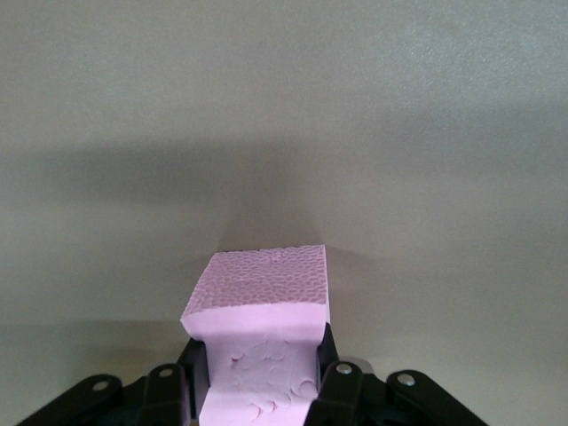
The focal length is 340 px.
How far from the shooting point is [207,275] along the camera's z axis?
0.16m

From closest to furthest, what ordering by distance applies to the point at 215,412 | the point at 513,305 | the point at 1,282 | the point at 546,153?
the point at 215,412 → the point at 546,153 → the point at 513,305 → the point at 1,282

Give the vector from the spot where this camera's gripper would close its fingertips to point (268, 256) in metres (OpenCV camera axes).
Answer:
(0.002, -0.038, 0.013)

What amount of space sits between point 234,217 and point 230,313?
63 millimetres

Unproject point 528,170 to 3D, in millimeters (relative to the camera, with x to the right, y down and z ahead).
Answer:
(117, -21, 164)

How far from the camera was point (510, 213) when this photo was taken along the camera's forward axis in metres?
0.17

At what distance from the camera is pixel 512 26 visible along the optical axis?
5.82 inches

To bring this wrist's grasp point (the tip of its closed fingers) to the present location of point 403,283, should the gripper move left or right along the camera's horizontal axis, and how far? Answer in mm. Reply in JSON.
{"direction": "right", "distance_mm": 74}

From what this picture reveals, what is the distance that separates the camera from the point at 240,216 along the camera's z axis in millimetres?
182

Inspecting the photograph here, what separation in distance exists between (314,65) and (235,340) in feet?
0.41

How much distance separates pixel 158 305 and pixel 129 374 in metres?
0.06

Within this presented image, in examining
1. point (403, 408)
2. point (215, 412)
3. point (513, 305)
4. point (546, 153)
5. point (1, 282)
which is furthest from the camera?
point (1, 282)

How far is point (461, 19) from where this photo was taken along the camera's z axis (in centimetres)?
14.9

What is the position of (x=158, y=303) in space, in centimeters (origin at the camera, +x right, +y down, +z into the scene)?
(-7.5, 5.2, 20.2)

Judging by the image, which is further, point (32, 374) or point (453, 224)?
point (32, 374)

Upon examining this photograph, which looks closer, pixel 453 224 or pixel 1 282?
pixel 453 224

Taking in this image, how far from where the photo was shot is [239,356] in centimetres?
13.6

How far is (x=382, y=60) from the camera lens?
0.16 meters

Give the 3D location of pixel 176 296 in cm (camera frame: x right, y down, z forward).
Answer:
(-6.4, 4.8, 20.0)

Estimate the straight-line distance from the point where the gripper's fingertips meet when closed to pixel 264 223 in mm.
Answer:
58

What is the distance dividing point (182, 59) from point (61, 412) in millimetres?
146

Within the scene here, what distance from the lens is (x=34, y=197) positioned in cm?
18.9

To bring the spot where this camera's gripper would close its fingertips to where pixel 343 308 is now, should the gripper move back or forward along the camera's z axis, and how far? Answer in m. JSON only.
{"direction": "forward", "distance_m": 0.030}

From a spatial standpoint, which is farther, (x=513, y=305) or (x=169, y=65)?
(x=513, y=305)

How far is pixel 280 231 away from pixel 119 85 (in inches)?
4.26

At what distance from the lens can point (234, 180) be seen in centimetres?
17.7

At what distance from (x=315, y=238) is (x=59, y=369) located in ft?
0.63
